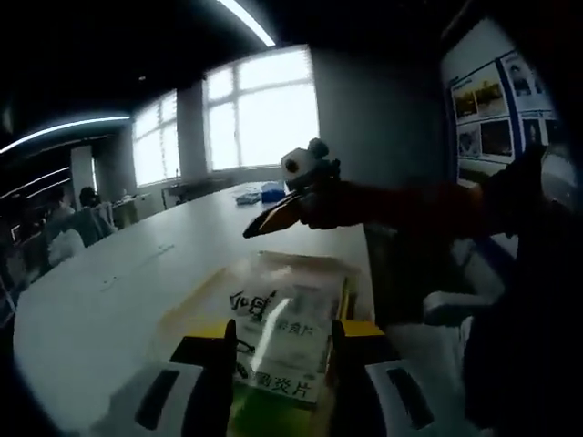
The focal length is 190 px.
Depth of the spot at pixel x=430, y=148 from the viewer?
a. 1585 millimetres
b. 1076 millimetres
a.

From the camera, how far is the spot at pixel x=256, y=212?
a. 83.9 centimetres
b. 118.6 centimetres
a.

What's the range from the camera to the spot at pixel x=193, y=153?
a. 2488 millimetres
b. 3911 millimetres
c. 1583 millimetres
a.

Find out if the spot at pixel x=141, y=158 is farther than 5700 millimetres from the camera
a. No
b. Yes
a.

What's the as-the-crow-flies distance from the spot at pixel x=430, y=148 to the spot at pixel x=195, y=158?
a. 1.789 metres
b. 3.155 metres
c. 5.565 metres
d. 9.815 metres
b.

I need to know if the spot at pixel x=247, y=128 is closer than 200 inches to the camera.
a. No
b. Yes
b.

